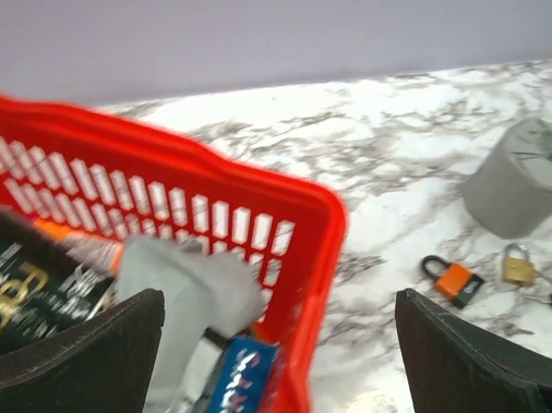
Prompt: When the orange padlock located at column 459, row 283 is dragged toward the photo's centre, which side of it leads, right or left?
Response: Left

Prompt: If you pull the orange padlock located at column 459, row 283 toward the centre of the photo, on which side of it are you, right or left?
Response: Left

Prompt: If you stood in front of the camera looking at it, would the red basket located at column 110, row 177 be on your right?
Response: Yes

